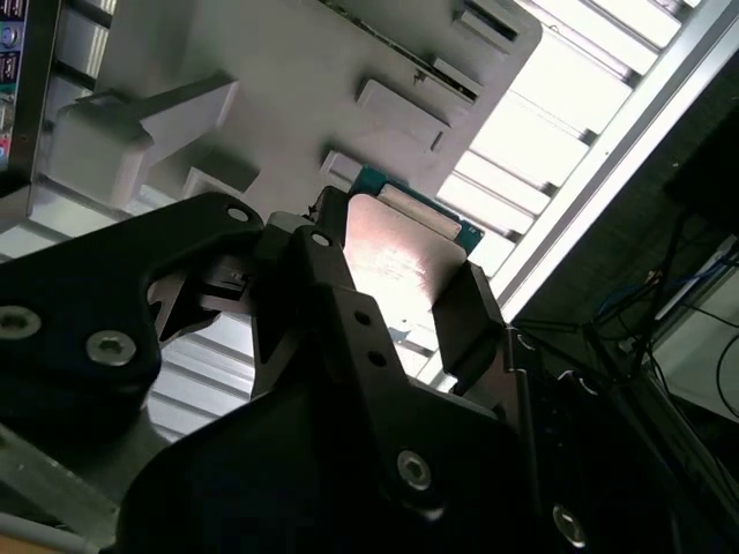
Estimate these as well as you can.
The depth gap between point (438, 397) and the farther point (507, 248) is 244mm.
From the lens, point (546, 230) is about 322mm away.
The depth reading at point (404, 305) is 158mm.
